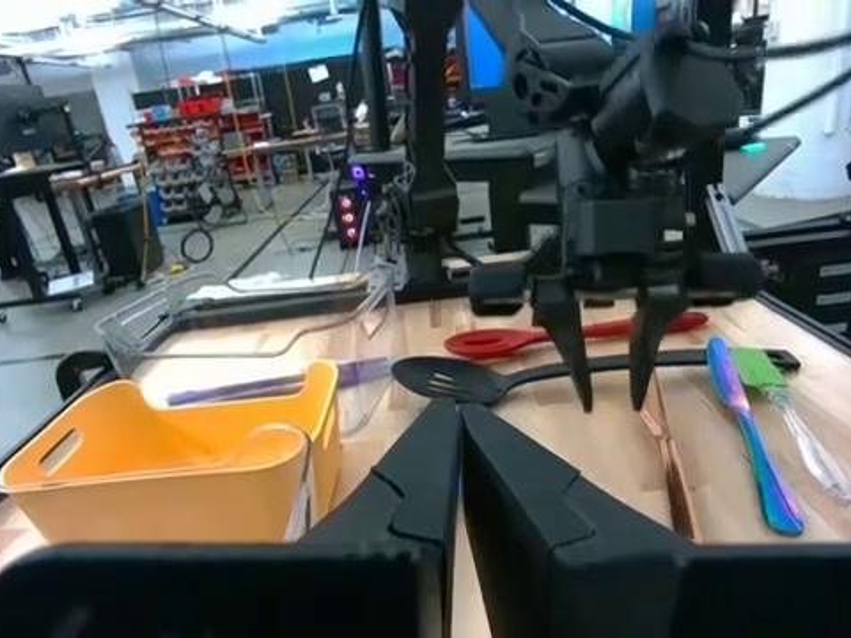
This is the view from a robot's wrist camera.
| fingertip advance needed to reach the black slotted spoon | 37.7 cm |
| lateral and vertical TCP move to the thin iridescent blue cutlery handle | 20.8 cm right / 15.9 cm down |
| viewer distance to the thin iridescent blue cutlery handle | 33.1 cm |
